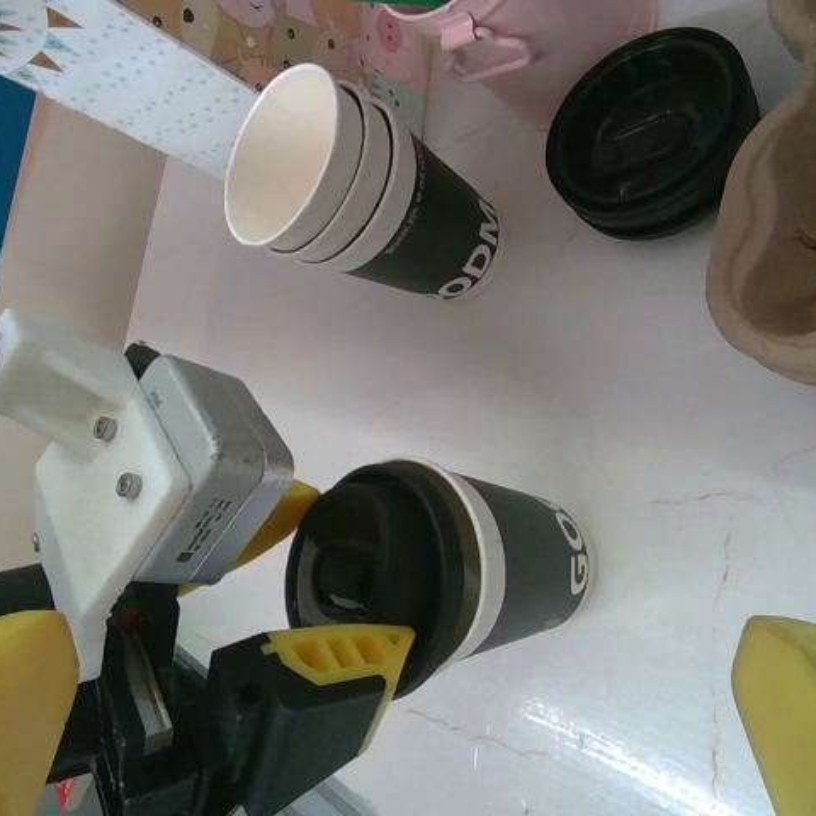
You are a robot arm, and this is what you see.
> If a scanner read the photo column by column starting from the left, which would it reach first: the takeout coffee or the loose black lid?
The takeout coffee.
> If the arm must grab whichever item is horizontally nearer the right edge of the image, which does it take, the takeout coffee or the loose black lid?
The loose black lid.
